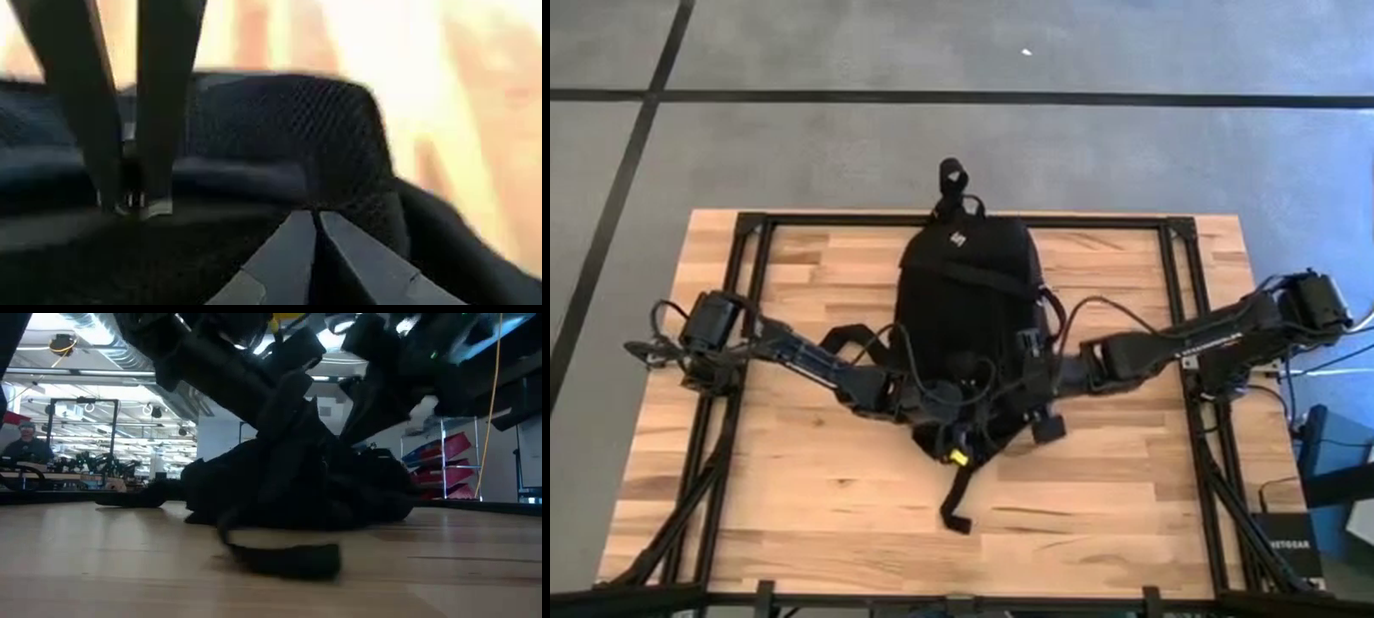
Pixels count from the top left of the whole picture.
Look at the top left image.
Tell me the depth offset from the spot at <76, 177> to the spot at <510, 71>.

Depth difference is 8.6 centimetres.

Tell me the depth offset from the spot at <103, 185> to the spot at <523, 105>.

Depth difference is 10.2 centimetres.

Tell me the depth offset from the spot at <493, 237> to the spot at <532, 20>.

Depth difference is 6.4 centimetres.

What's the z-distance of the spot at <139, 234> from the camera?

I'd estimate 12.8 centimetres.

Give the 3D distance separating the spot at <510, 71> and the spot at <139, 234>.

Estimated: 18.8 centimetres.

